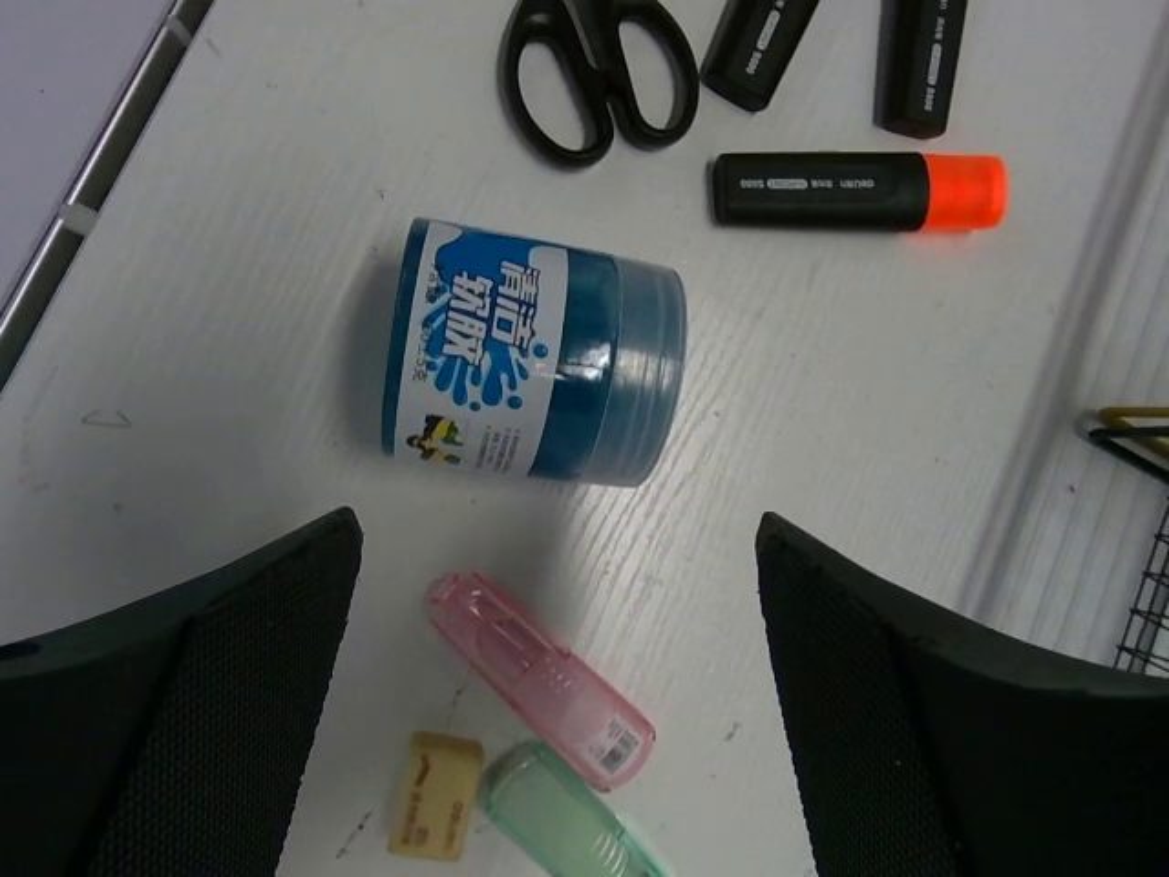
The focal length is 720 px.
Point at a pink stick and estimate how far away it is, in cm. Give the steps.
Position in the image: (539, 682)
Opposite edges: (439, 580), (638, 771)
Size in pixels = sqrt((638 - 439)^2 + (771 - 580)^2) = 276 px
Physical size ≈ 8.6 cm
Depth = focal length * physical size / size in pixels = 720 * 8.6 / 276 = 22.4 cm
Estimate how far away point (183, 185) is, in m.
0.210
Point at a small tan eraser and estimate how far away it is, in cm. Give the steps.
Position in the image: (433, 795)
Opposite edges: (404, 790), (471, 805)
Size in pixels = sqrt((471 - 404)^2 + (805 - 790)^2) = 69 px
Physical size ≈ 2.1 cm
Depth = focal length * physical size / size in pixels = 720 * 2.1 / 69 = 21.9 cm
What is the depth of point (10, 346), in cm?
20.0
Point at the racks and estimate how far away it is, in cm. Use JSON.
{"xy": [1133, 430], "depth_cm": 26.6}
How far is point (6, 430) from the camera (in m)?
0.200
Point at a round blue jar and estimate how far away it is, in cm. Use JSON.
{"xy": [532, 375], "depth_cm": 17.0}
